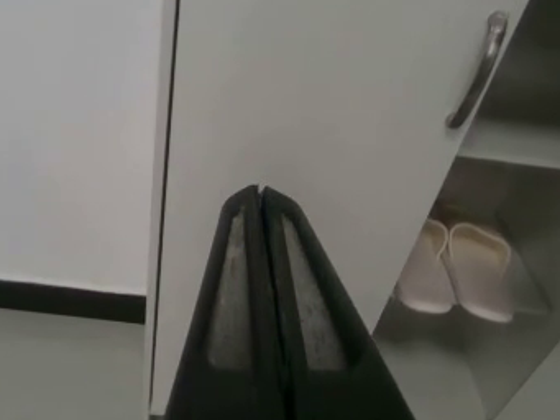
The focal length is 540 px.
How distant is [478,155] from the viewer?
51.1 centimetres

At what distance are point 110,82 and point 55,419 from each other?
1.621 ft

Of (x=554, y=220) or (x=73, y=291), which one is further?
(x=73, y=291)

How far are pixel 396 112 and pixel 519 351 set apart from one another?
439mm

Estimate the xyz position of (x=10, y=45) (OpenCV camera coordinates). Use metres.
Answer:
(-0.324, -0.199, 0.614)

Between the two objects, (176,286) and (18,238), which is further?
(18,238)

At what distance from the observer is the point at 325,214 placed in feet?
1.51

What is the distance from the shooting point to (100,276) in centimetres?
84.6

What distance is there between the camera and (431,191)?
45.9cm

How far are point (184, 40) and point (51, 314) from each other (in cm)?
68.3

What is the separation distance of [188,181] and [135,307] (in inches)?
20.76

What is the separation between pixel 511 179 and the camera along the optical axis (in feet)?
2.56

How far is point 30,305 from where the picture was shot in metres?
0.86

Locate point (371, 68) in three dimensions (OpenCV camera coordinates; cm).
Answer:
(6.2, -9.9, 38.6)

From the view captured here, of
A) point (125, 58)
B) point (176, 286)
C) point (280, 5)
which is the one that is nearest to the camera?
point (280, 5)

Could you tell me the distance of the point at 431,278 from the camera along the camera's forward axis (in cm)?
65.1

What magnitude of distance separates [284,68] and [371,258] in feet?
0.67

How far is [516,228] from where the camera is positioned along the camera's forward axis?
754mm

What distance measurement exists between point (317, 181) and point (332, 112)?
2.40 inches

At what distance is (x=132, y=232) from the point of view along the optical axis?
0.80 meters

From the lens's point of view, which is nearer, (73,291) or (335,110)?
(335,110)

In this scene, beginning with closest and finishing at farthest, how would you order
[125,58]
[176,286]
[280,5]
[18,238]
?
[280,5] → [176,286] → [125,58] → [18,238]

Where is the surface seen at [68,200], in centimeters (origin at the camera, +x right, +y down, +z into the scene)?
(-31.0, -1.4, 75.3)
